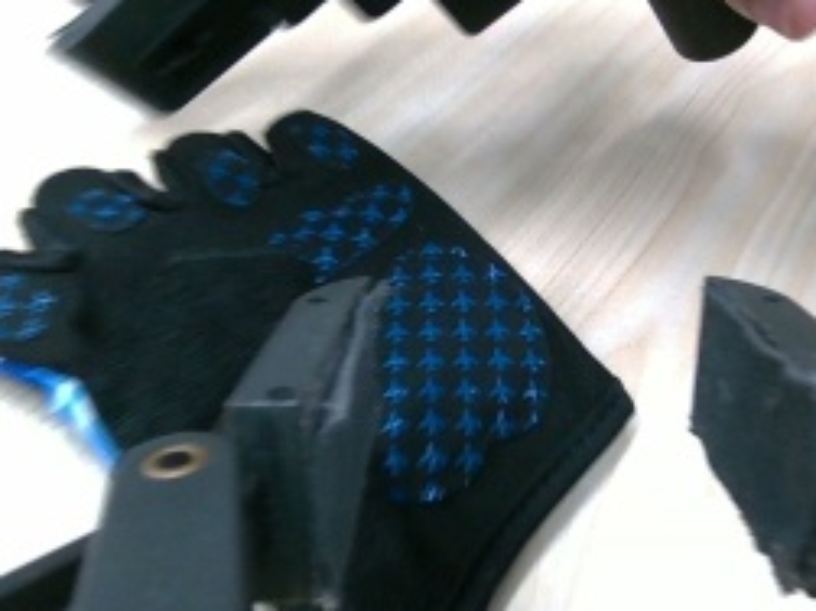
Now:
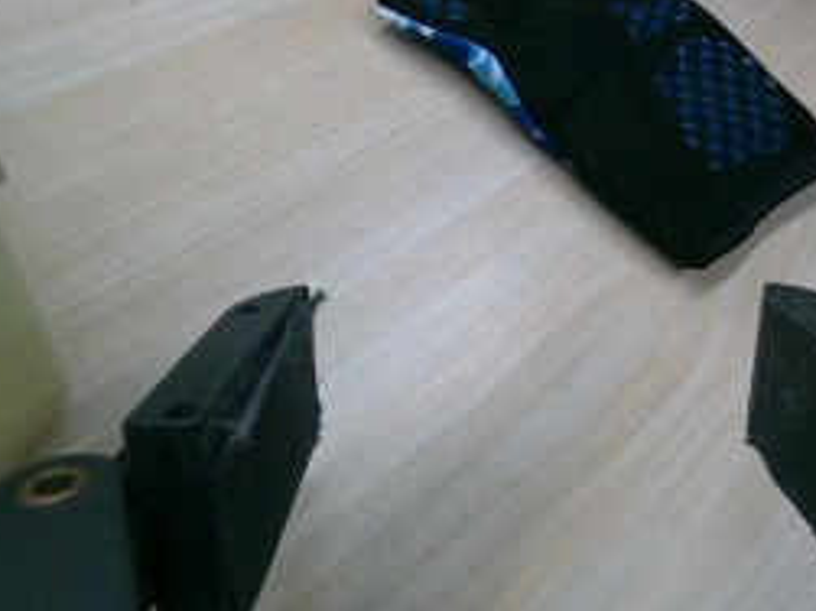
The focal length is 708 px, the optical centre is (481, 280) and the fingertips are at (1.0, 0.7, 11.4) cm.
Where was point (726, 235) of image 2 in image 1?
out of view
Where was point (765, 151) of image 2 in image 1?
[516, 430]
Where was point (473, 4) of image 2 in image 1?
[69, 294]
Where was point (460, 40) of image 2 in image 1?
[31, 373]
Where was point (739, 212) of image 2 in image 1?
[464, 580]
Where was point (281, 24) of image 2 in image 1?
out of view
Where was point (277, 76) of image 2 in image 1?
out of view
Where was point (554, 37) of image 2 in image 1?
[174, 337]
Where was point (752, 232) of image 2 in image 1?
[489, 605]
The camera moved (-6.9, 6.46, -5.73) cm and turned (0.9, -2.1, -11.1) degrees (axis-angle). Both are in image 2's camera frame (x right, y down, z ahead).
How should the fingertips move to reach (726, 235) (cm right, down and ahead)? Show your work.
In image 1: out of view, so can't triangulate
Depth by eye ~ 16.6 cm
Right of the camera = (x - centre x) * depth / focal length = (726 - 481) * 16.6 / 708 = 5.7 cm
Down from the camera = (y - centre y) * depth / focal length = (235 - 280) * 16.6 / 708 = -1.1 cm
Offset = (right, down, depth) - fingertips = (5.7, -1.1, 16.6) - (1.0, 0.7, 11.4) = (4.7, -1.8, 5.2) cm
Would closing now pinch that exact spot? no
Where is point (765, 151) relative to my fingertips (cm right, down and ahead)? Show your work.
In image 1: (516, 430)
Lens distortion: small
Corrected for the turn = (516, 430) rotated by (-0.9, 2.1, 11.1) degrees = (511, 448)
Disparity in y = 448 - 151 = 297 px
Pixels from centre = 448 - 280 = 168 px
Depth = (focal length * move down - pixels from centre * move ahead) / disparity = (708 * 6.46 - 168 * (-5.73)) / 297 = (4573.68 - (-962.64)) / 297 = 5536.32 / 297 = 18.6 cm
Right of the camera = (x - centre x) * depth / focal length = (765 - 481) * 18.6 / 708 = 7.5 cm
Down from the camera = (y - centre y) * depth / focal length = (151 - 280) * 18.6 / 708 = -3.4 cm
Offset = (right, down, depth) - fingertips = (7.5, -3.4, 18.6) - (1.0, 0.7, 11.4) = (6.5, -4.1, 7.2) cm
Would closing now pinch that exact spot? no
